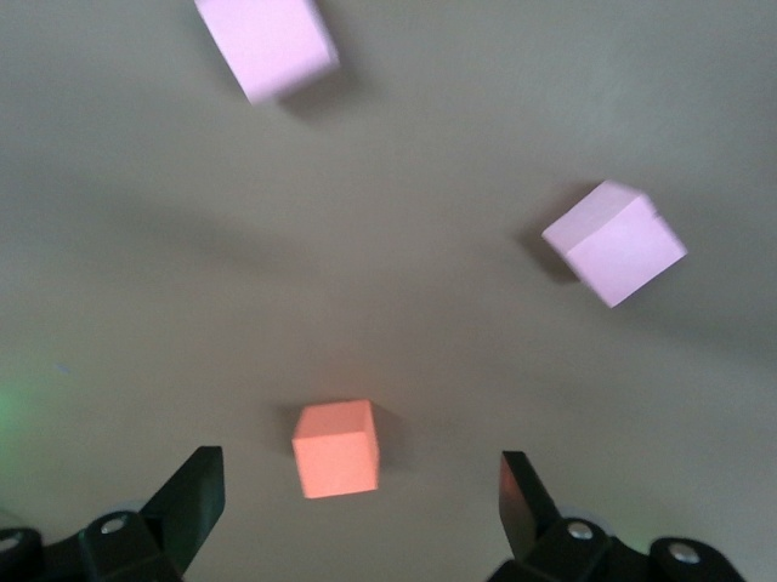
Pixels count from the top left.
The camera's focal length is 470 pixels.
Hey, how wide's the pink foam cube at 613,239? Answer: 2.6 inches
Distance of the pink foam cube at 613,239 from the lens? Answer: 13.2 inches
